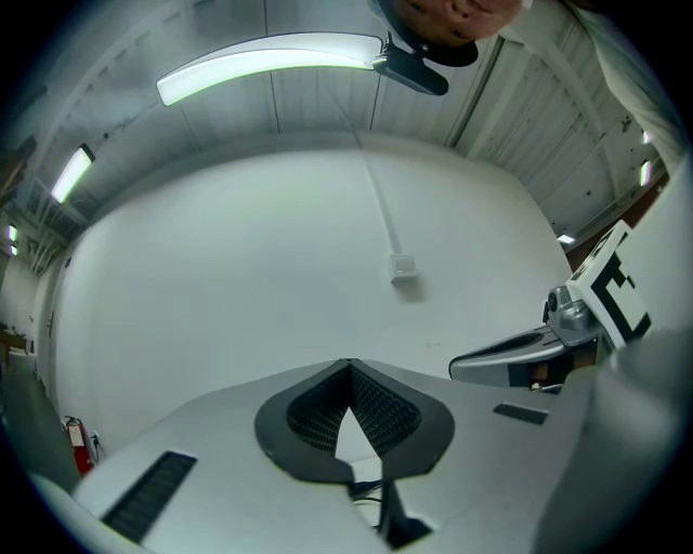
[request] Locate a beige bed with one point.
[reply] This photo doesn't show any beige bed.
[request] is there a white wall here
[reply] Yep
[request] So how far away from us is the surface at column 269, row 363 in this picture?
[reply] ~0.420 meters
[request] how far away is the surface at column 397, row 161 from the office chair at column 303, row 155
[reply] I don't see an office chair.
